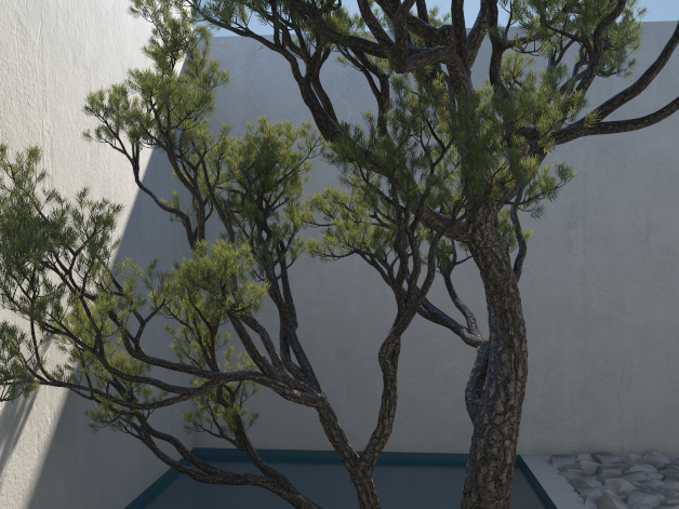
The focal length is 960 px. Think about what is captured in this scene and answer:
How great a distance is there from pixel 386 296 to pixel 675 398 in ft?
6.31

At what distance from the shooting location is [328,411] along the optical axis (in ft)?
11.0

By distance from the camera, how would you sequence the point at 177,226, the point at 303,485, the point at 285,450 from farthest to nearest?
1. the point at 285,450
2. the point at 177,226
3. the point at 303,485

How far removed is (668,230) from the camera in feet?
20.4

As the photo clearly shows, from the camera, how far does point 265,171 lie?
4.07 meters

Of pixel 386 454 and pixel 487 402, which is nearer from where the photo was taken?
pixel 487 402

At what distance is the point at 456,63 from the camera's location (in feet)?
9.52

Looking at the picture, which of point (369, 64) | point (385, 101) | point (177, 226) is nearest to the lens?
point (385, 101)

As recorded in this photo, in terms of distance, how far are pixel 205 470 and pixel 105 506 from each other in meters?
1.07

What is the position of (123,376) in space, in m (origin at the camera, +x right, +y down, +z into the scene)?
(-0.63, 0.36, 2.74)

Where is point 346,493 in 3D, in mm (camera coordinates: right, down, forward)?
(39, 1327, 5273)

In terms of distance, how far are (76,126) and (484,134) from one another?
206cm

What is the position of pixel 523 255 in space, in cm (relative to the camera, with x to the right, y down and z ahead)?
(68, 1, 358)

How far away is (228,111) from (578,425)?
10.0ft

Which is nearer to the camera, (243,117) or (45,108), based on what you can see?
(45,108)

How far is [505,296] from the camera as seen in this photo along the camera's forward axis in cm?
340

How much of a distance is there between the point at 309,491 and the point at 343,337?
4.20ft

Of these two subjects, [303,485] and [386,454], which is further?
[386,454]

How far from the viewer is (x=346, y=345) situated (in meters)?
6.31

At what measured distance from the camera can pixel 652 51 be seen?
6.25m

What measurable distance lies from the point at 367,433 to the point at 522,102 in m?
4.18

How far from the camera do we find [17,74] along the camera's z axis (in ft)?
11.1

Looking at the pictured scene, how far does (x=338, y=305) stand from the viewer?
632cm
